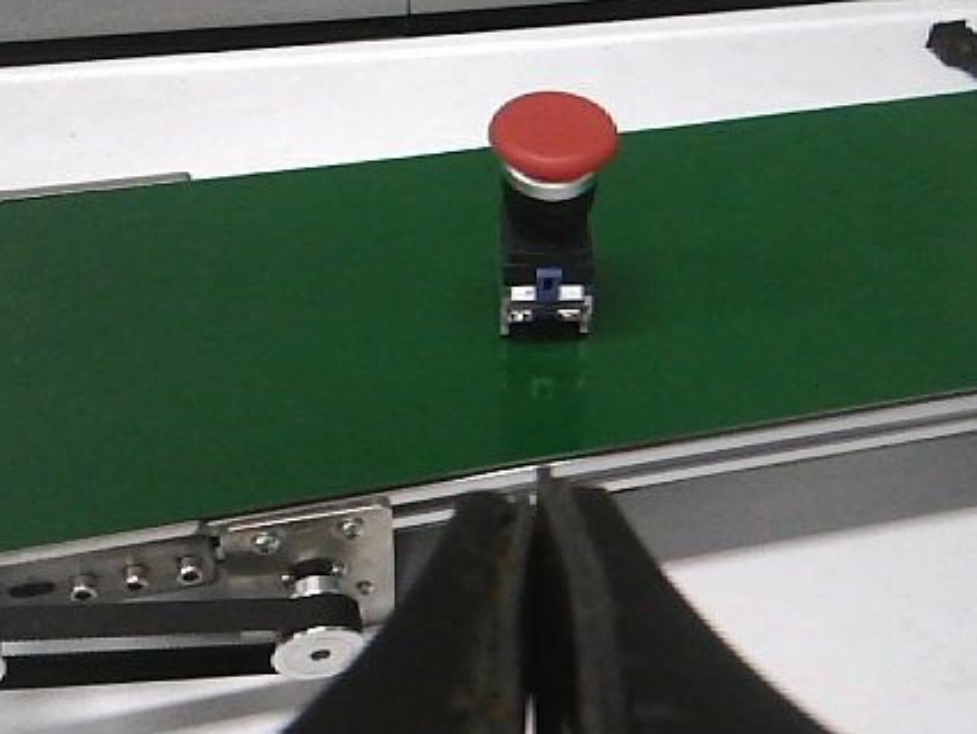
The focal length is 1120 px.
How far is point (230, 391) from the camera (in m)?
0.349
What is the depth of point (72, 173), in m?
0.519
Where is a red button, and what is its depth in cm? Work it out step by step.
Position in the image: (553, 136)
Opposite edges: (489, 137), (618, 137)
Span in the image = 618 - 489 = 129 px
True span ~ 3.7 cm
Depth = focal length * true span / span in the image = 1120 * 3.7 / 129 = 32.1 cm
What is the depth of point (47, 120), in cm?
54.4
